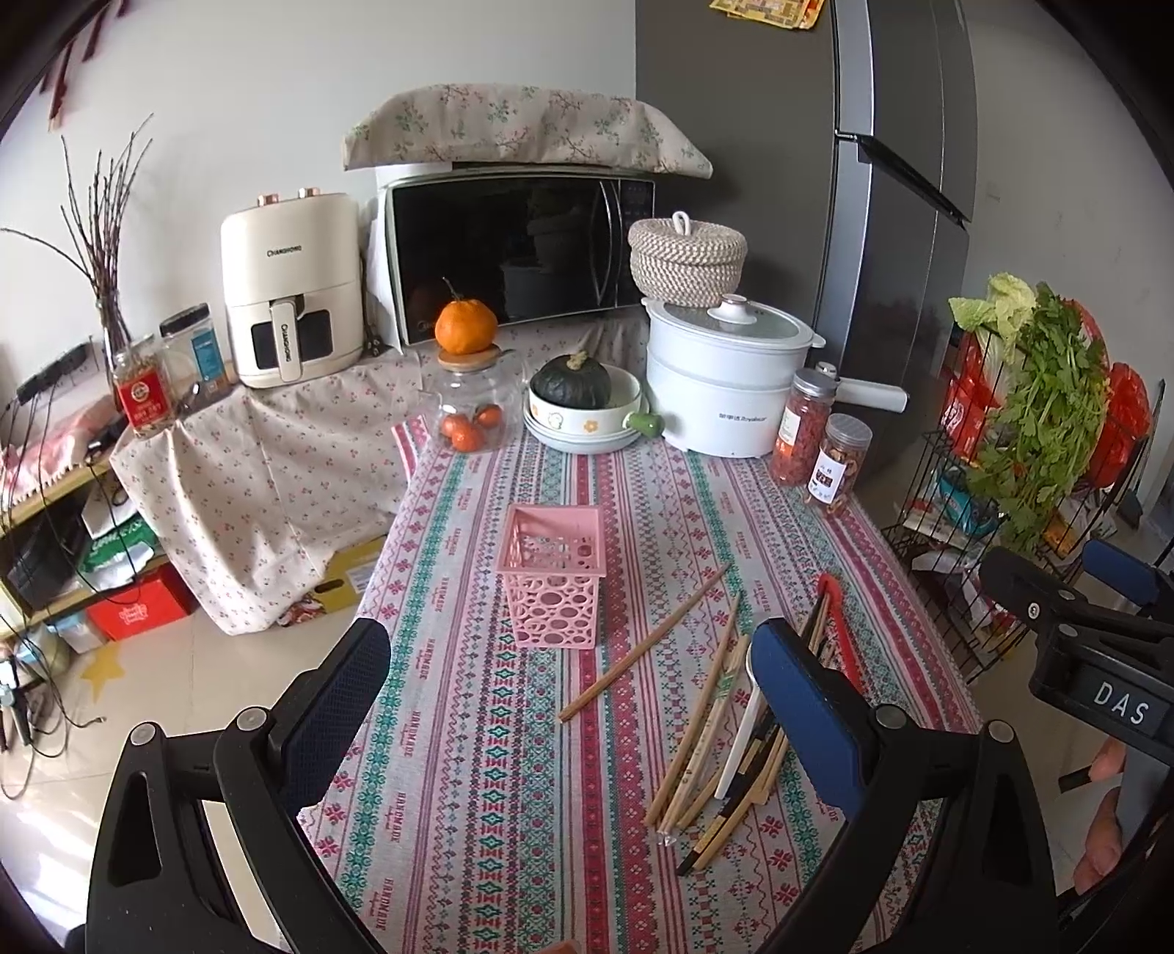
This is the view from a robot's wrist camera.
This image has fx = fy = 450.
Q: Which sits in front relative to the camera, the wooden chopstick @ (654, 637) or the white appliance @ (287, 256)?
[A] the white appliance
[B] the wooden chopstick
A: B
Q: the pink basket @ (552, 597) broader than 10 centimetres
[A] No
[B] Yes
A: A
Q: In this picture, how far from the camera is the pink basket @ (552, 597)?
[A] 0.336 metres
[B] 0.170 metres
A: A
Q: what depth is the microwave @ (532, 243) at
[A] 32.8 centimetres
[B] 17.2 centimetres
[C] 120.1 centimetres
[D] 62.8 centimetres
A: D
